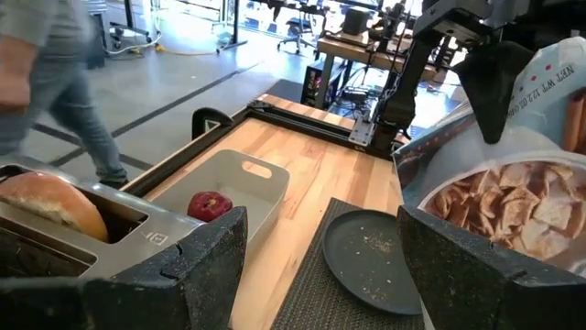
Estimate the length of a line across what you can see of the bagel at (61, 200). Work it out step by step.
Physical span ~ 7.3 cm
Edge pixels: (8, 179), (101, 217)
Span in pixels = sqrt((101 - 8)**2 + (217 - 179)**2) = 100 px
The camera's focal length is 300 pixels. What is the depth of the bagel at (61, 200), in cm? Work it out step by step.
Distance from the camera = focal length * physical span / span in pixels = 300 * 7.3 / 100 = 21.9 cm
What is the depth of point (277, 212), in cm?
51.0
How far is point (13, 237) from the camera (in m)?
0.21
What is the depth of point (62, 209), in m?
0.21
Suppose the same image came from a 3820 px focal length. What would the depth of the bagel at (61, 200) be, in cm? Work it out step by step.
Distance from the camera = focal length * physical span / span in pixels = 3820 * 7.3 / 100 = 278.9 cm
